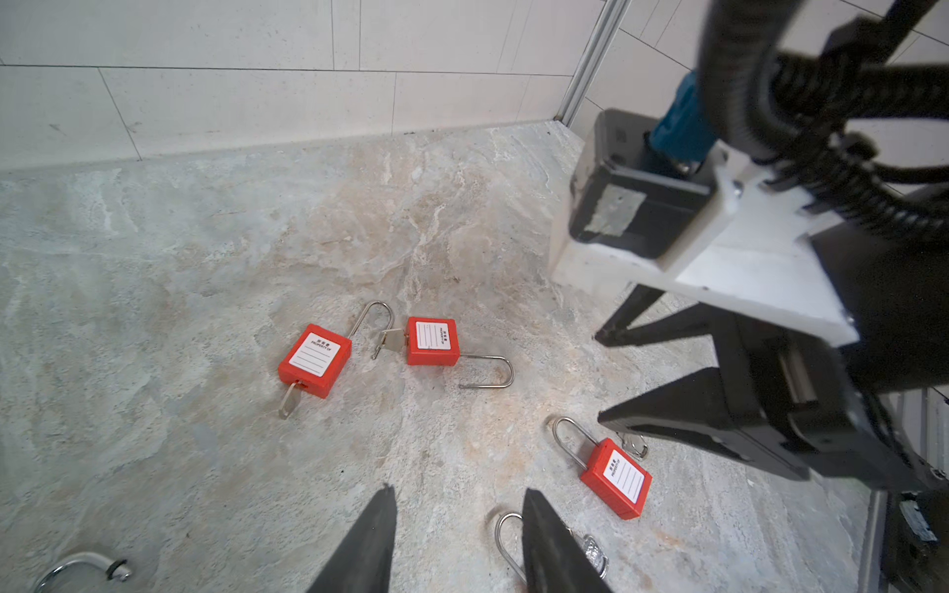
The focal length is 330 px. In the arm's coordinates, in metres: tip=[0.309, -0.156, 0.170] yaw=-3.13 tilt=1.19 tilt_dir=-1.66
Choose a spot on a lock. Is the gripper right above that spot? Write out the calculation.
Lock: at (614, 476)
Where the gripper would land: (393, 572)
Gap right in the picture ≈ 0.172 m
Gap up in the picture ≈ 0.059 m
Picture right, in the arm's axes = (cos(yaw), sin(yaw)) = (cos(-3.13), sin(-3.13)) = (-1.000, -0.012)
Picture up, in the arm's axes = (-sin(yaw), cos(yaw)) = (0.012, -1.000)
Move = gap right × picture right + gap up × picture up = 0.172 × (-1.000, -0.012) + 0.059 × (0.012, -1.000) = (-0.171, -0.061) m
New position = tip + move = (0.309, -0.156) + (-0.171, -0.061) = (0.138, -0.217) m
Length of the move = √((-0.171)² + (-0.061)²) = 0.182 m
Lined up (within 0.02 m)? 0.182 ≥ 0.02, so no
